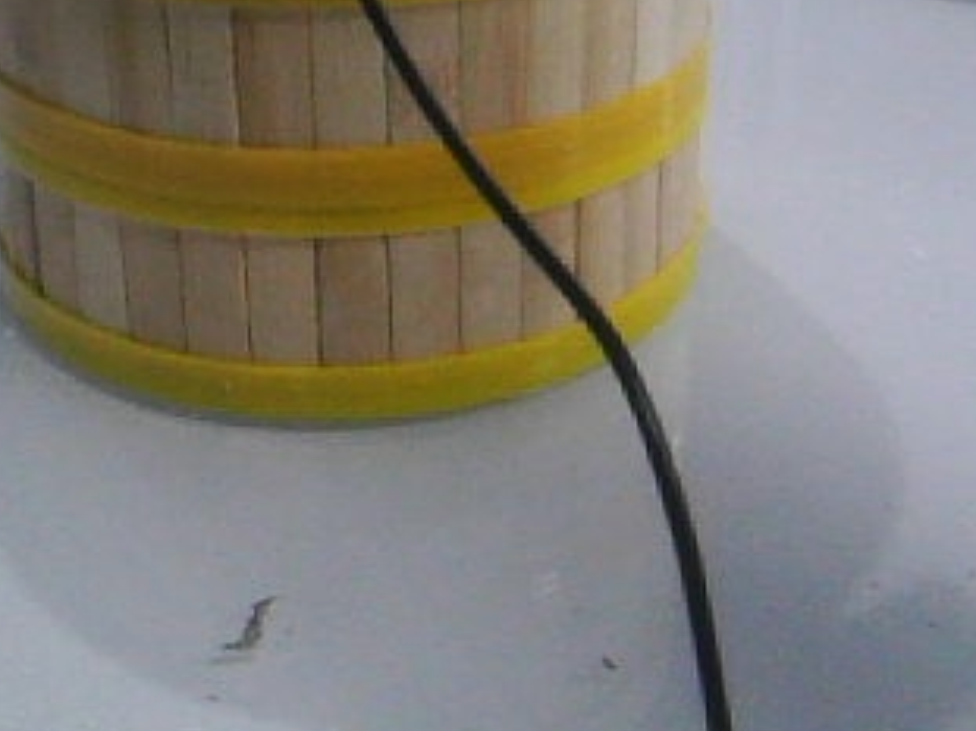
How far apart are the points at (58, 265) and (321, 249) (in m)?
0.082
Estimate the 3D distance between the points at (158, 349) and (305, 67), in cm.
9.1
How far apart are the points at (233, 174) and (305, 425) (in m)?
0.072
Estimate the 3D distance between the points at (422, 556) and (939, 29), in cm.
42.1
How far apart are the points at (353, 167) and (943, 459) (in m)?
0.167
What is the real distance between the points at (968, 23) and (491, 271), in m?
0.373
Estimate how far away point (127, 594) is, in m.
0.347
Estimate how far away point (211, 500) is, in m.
0.378
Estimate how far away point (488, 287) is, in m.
0.394
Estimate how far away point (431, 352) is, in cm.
39.5
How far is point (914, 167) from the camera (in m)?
0.546
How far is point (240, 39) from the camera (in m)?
0.362
